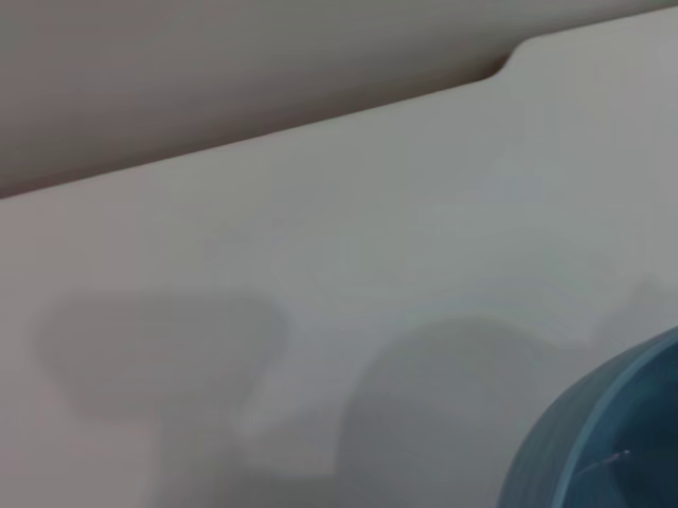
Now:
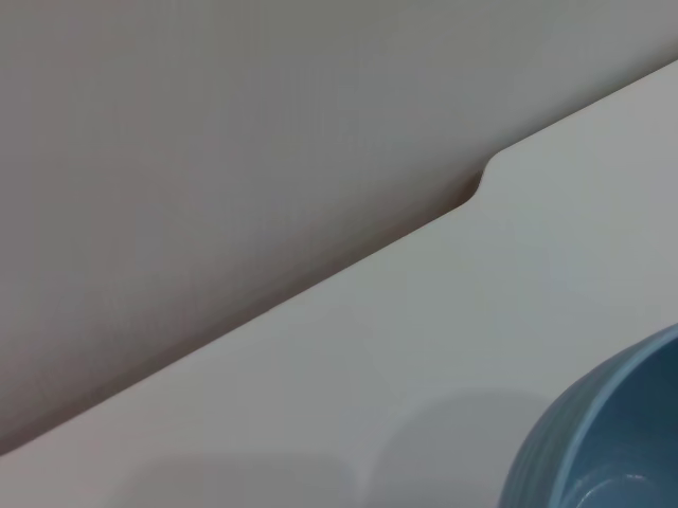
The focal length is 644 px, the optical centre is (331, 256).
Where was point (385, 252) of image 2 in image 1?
[395, 108]
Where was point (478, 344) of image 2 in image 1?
[463, 216]
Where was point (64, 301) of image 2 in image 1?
[68, 66]
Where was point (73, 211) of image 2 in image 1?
out of view
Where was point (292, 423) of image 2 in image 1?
[271, 244]
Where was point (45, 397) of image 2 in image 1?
[30, 164]
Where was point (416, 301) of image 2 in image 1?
[415, 162]
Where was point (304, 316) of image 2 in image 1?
[302, 150]
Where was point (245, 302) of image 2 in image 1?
[244, 125]
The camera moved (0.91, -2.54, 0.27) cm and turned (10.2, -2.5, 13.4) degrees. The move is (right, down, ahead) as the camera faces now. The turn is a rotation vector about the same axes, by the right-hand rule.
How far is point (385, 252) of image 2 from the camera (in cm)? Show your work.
In image 1: (395, 108)
Lens distortion: small
With the camera's turn undone = (395, 108) rotated by (-10.2, 2.5, -13.4) degrees = (399, 210)
Shift in y = 210 - 252 = -42 px
Pixels from centre = 210 - 256 = -46 px
Depth = (focal length × move down - pixels from centre × move ahead) / shift = (644 × (-2.54) - (-46) × 0.27) / (-42) = (-1635.76 - (-12.42)) / (-42) = -1623.34 / (-42) = 38.7 cm
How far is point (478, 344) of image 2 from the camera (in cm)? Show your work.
In image 1: (463, 216)
Lens distortion: small
With the camera's turn undone = (463, 216) rotated by (-10.2, 2.5, -13.4) degrees = (493, 297)
Shift in y = 297 - 344 = -47 px
Pixels from centre = 297 - 256 = 41 px
Depth = (focal length × move down - pixels from centre × move ahead) / shift = (644 × (-2.54) - 41 × 0.27) / (-47) = (-1635.76 - 11.07) / (-47) = -1646.83 / (-47) = 35.0 cm
